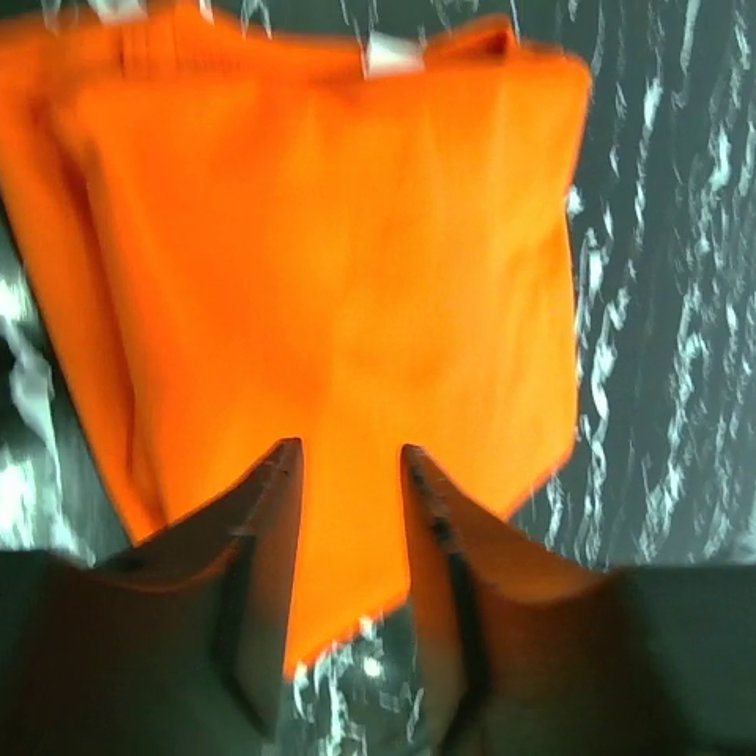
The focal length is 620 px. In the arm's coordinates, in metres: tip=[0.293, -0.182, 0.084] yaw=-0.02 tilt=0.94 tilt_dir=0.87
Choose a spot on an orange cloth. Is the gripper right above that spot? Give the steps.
Orange cloth: pixel (279, 244)
Spot straight below the gripper: (243, 422)
Error right in the picture ≈ 0.012 m
Error up in the picture ≈ 0.053 m
Picture right, in the arm's axes = (cos(yaw), sin(yaw)) = (cos(-0.02), sin(-0.02)) = (1.000, -0.020)
Picture up, in the arm's axes = (-sin(yaw), cos(yaw)) = (0.020, 1.000)
Move = error right · picture right + error up · picture up = 0.012 · (1.000, -0.020) + 0.053 · (0.020, 1.000) = (0.013, 0.053) m
Goal = tip + move = (0.293, -0.182) + (0.013, 0.053) = (0.306, -0.129) m
Length of the move = √(0.013² + 0.053²) = 0.055 m
Lined up (within 0.02 m)? 0.055 ≥ 0.02, so no
